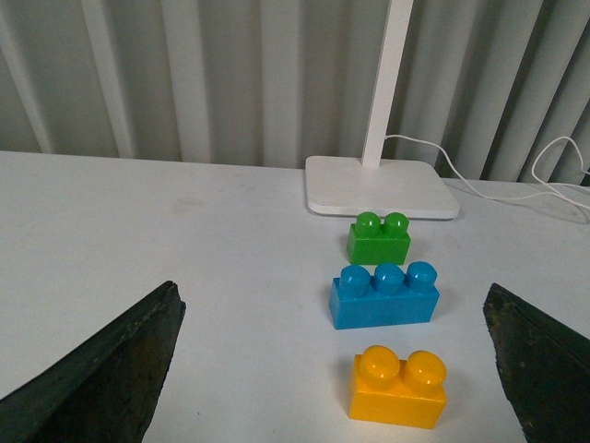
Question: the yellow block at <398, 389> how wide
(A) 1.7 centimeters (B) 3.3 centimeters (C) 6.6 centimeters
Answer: (C)

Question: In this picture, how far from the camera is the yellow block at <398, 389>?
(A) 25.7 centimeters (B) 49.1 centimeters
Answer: (A)

